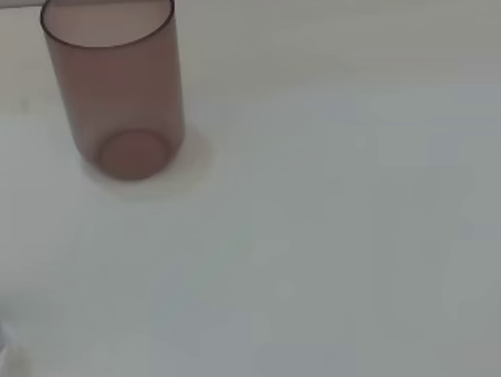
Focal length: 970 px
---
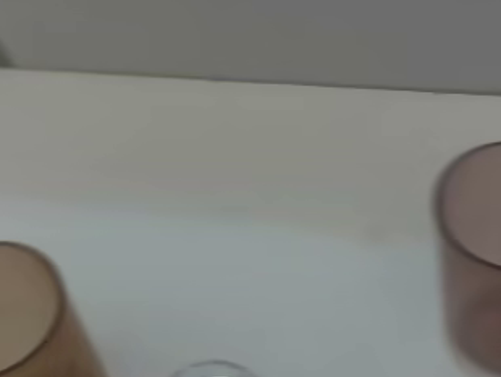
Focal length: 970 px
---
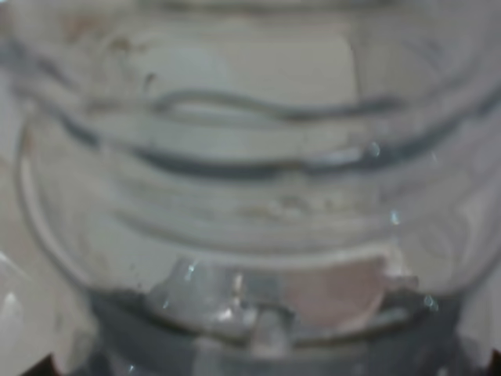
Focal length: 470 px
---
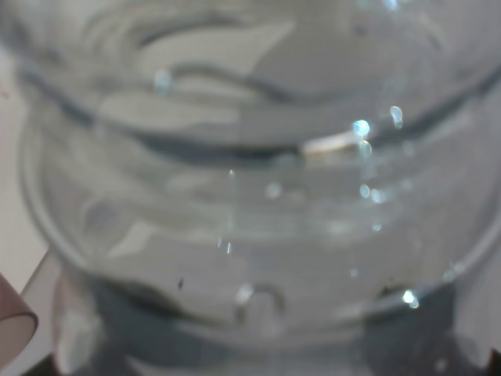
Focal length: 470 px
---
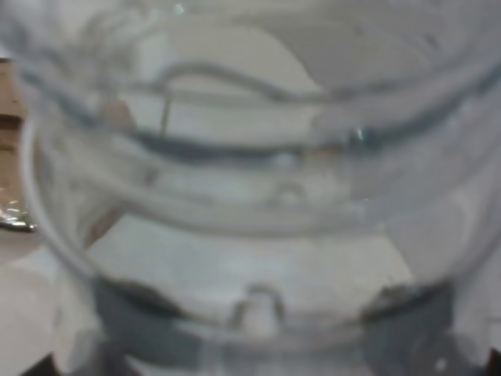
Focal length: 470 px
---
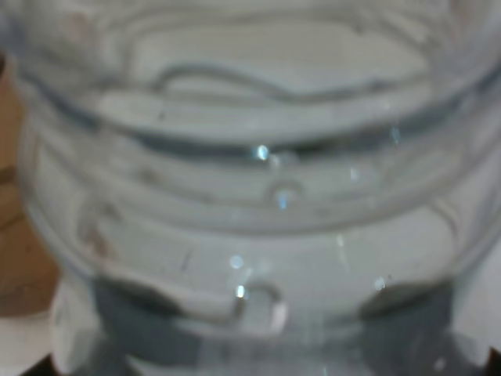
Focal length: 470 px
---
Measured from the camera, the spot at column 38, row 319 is 193 mm away.
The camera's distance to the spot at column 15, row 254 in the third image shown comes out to 208 mm.
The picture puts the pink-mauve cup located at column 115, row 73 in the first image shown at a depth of 499 mm.
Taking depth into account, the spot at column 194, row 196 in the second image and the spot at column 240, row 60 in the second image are 103 mm apart.
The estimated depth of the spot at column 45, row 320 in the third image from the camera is 216 mm.
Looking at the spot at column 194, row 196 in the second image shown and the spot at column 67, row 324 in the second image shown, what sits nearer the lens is the spot at column 67, row 324 in the second image shown.
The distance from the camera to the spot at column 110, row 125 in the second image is 608 mm.
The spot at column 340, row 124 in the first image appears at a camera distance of 579 mm.
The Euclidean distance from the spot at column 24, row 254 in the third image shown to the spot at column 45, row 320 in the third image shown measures 33 mm.
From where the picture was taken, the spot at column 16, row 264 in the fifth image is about 259 mm away.
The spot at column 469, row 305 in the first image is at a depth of 471 mm.
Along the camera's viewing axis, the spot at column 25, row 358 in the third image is 212 mm out.
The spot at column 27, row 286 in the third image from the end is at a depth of 402 mm.
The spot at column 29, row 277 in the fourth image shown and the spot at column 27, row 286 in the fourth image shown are 9 mm apart.
